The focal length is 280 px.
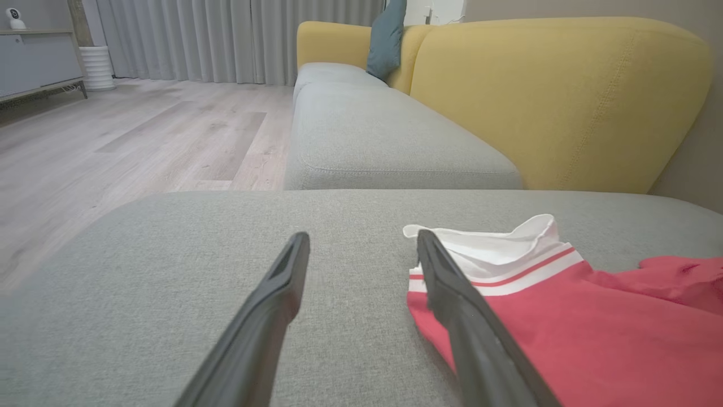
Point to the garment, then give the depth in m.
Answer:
(564, 328), 0.184 m

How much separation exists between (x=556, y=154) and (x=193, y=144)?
164.5 cm

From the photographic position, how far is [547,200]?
429 mm

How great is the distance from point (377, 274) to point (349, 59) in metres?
2.758

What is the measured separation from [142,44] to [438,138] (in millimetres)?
3817

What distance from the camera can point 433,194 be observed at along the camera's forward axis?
42.4 centimetres

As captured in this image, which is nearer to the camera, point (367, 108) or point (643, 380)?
point (643, 380)

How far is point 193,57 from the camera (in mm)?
3055

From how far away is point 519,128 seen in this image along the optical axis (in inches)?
28.89

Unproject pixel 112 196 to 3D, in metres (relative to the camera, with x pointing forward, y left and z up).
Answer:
(1.003, 0.939, 0.074)

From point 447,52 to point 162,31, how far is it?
3.357 m

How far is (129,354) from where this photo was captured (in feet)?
0.588

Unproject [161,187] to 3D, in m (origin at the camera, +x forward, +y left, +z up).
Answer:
(1.077, 0.795, 0.114)

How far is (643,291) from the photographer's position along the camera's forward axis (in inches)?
8.21

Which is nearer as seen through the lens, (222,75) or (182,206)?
(182,206)

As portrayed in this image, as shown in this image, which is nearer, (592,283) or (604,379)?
(604,379)

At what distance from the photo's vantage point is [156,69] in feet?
10.005

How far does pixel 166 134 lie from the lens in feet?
5.252
